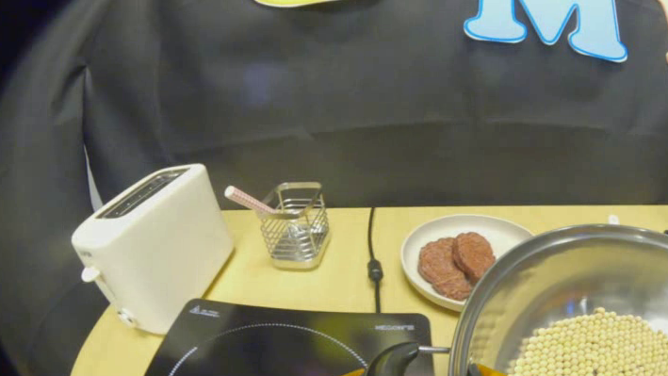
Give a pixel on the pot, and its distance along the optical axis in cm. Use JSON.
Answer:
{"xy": [616, 337], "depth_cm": 13.2}

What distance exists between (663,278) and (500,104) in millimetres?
449

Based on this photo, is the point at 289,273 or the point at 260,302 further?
the point at 289,273

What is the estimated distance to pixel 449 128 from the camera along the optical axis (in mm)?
530

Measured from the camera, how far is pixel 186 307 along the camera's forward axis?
0.31 meters

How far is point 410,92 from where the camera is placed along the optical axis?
1.706 ft

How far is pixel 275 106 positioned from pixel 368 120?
18.8 centimetres

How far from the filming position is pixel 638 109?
1.252ft

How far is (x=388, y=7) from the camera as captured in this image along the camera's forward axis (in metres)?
0.46

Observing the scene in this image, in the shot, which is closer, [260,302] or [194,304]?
[194,304]

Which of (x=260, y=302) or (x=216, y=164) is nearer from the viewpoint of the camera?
(x=260, y=302)

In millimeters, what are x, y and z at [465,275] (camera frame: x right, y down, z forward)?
(167, 129, 345)

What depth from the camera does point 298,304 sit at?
14.42 inches

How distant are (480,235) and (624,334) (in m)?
0.31

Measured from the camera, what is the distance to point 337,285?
1.292 ft

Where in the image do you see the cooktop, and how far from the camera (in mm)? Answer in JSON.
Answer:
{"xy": [264, 367], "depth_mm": 218}

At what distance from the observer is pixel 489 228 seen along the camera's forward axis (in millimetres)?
434

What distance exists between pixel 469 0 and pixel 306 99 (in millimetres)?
375

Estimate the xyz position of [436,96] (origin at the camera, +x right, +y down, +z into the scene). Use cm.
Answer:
(17.8, -19.7, 51.2)
